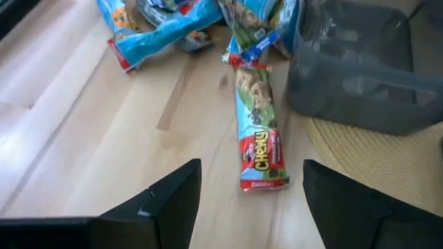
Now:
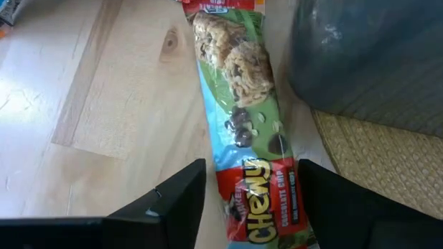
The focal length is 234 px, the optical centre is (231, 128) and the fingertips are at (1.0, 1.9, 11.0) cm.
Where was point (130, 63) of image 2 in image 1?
[201, 91]
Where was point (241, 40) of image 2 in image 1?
[259, 80]
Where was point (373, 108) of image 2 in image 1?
[331, 113]
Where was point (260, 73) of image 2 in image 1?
[267, 94]
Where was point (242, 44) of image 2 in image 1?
[259, 82]
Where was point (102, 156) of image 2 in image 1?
[185, 136]
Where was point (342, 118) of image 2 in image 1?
[315, 119]
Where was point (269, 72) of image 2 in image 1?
[271, 94]
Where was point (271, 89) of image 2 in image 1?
[271, 101]
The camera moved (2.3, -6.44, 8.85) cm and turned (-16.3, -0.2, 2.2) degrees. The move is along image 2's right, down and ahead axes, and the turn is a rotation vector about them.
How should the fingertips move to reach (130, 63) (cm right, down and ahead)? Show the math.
Same point in image 1: (201, 91)
Lens distortion: small
Without the rotation = (201, 91) rotated by (16.3, 0.2, -2.2) degrees = (196, 19)
Shift in x = 196 - 130 = 66 px
Pixels from centre = 196 - 231 = -35 px
Depth = (focal length * move right - pixels from centre * move ahead) / shift = (234 * 2.3 - (-35) * 8.85) / 66 = (538.2 - (-309.75)) / 66 = 847.95 / 66 = 12.8 cm
Right of the camera = (x - centre x) * depth / focal length = (130 - 231) * 12.8 / 234 = -5.5 cm
Down from the camera = (y - centre y) * depth / focal length = (63 - 128) * 12.8 / 234 = -3.6 cm
Offset = (right, down, depth) - fingertips = (-5.5, -3.6, 12.8) - (1.0, 1.9, 11.0) = (-6.5, -5.5, 1.8) cm
Is that point where the fingertips would close? no
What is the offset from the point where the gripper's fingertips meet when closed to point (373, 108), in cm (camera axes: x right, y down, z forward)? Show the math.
Same point in image 1: (331, 113)
Lens distortion: small
Without the rotation = (331, 113) rotated by (16.3, 0.2, -2.2) degrees = (336, 39)
Shift in y = 39 - 108 = -69 px
Pixels from centre = 39 - 128 = -89 px
Depth = (focal length * move down - pixels from centre * move ahead) / shift = (234 * (-6.44) - (-89) * 8.85) / (-69) = (-1506.96 - (-787.65)) / (-69) = -719.31 / (-69) = 10.4 cm
Right of the camera = (x - centre x) * depth / focal length = (373 - 231) * 10.4 / 234 = 6.3 cm
Down from the camera = (y - centre y) * depth / focal length = (108 - 128) * 10.4 / 234 = -0.9 cm
Offset = (right, down, depth) - fingertips = (6.3, -0.9, 10.4) - (1.0, 1.9, 11.0) = (5.3, -2.8, -0.6) cm
Is that point where the fingertips would close? no
